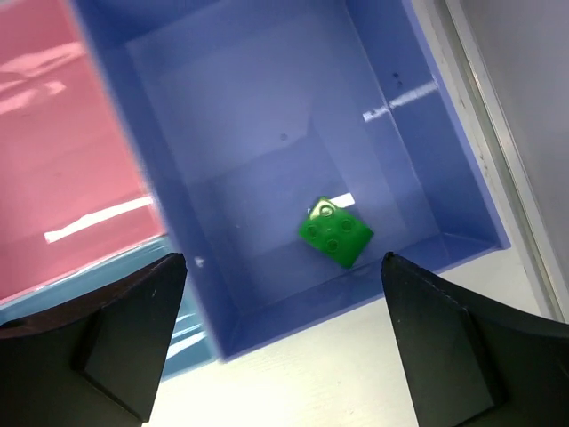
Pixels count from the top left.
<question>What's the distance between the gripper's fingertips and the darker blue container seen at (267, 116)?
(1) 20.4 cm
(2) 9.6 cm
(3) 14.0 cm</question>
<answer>(3)</answer>
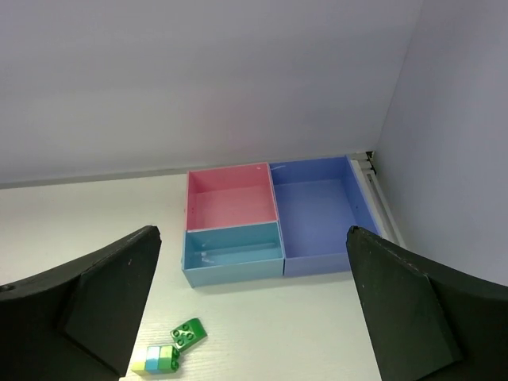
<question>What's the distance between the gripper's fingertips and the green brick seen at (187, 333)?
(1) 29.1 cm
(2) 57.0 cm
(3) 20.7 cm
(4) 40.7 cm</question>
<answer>(4)</answer>
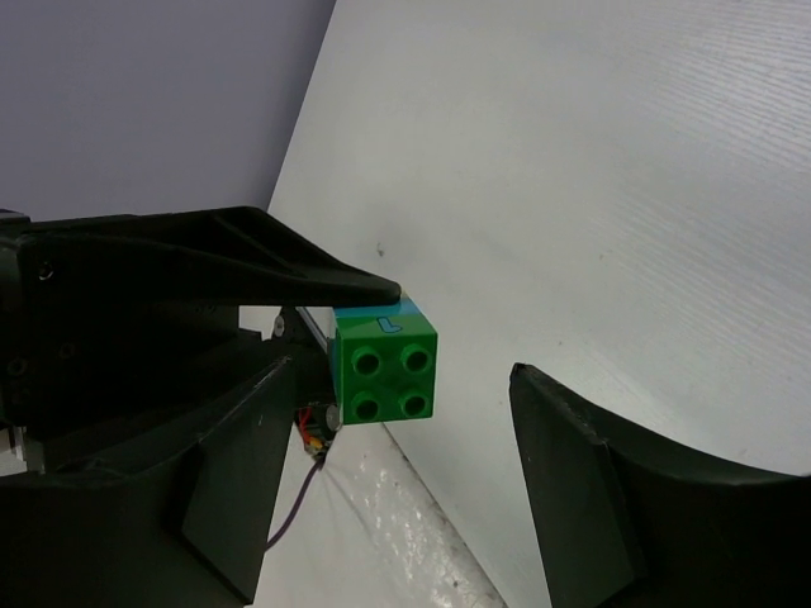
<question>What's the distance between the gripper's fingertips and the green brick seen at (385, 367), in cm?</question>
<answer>1.0 cm</answer>
